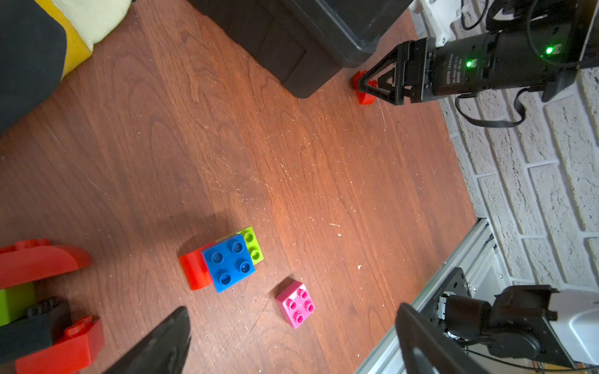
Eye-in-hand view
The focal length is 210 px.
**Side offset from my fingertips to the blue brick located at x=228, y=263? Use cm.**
5.1 cm left

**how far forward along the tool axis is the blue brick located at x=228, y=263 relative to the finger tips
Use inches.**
2.3 in

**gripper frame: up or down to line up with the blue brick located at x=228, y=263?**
down

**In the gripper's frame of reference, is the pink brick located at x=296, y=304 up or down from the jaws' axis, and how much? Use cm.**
11.3 cm down

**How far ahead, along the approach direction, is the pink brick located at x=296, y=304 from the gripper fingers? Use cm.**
8.7 cm

